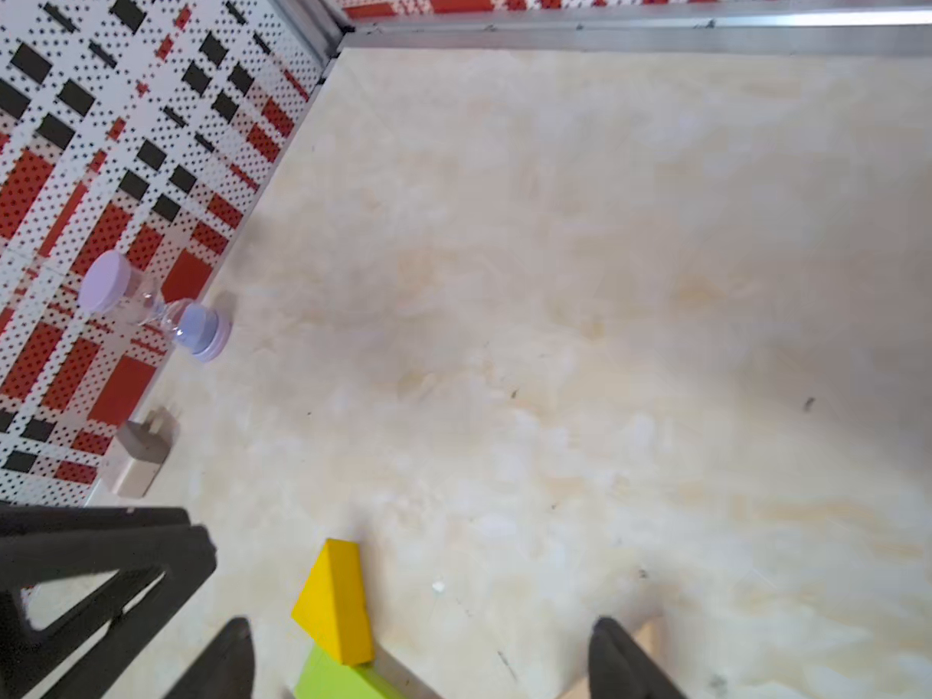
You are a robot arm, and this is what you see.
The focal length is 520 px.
Looking down the gripper's axis, how far ahead of the tips is the small tan plug cube at 139,455? I need it in m.
Answer: 0.259
Tell me which way, left or right, the TCP should go for the small tan plug cube at 139,455.
Answer: left
